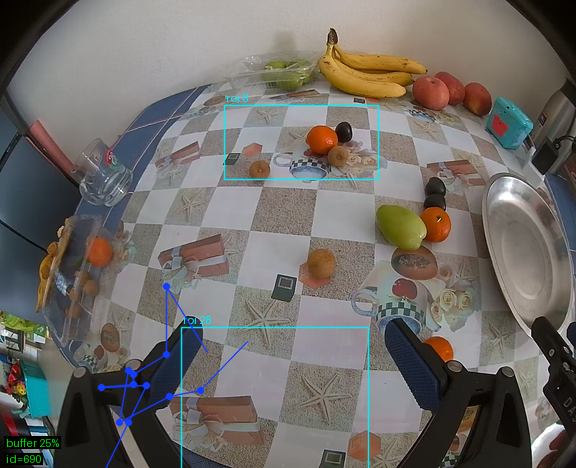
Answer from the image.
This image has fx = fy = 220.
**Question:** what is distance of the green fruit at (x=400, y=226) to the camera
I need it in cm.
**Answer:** 18.5 cm

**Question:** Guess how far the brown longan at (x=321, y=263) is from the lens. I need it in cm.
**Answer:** 19.3 cm

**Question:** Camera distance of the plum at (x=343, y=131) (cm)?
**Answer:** 25.7 cm

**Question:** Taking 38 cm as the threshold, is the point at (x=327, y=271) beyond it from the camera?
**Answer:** no

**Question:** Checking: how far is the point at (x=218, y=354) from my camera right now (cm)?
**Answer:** 19.4 cm

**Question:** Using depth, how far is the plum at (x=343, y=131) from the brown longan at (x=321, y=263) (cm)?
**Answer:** 18.8 cm

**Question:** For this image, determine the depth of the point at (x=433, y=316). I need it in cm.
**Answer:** 17.8 cm

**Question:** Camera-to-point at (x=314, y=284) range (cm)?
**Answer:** 20.8 cm

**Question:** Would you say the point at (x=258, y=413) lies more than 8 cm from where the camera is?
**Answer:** yes

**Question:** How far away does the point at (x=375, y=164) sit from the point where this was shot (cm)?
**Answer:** 25.3 cm

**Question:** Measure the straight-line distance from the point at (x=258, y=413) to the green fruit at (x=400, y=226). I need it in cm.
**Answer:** 21.8 cm

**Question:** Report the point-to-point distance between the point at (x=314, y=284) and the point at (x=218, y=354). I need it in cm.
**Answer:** 11.8 cm

